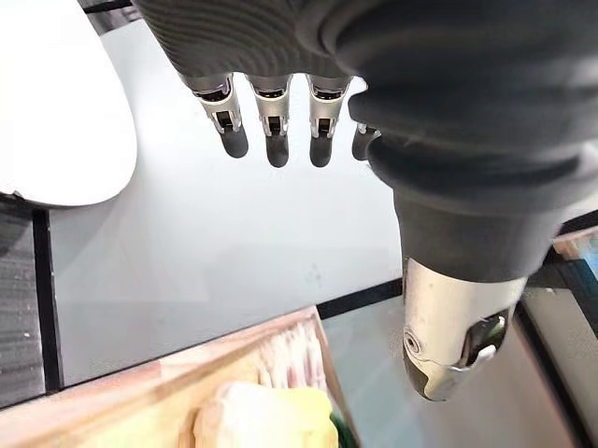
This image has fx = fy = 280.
Query: how much deeper in the frame is the surface at <69, 292> than the surface at <323, 128>
[cm]
Result: 52.9 centimeters
Query: how much deeper in the frame is the surface at <7, 316> than the surface at <215, 38>
[cm]
Result: 59.2 centimeters
Query: how much deeper in the frame is the surface at <203, 296> than the surface at <295, 62>
[cm]
Result: 58.2 centimeters
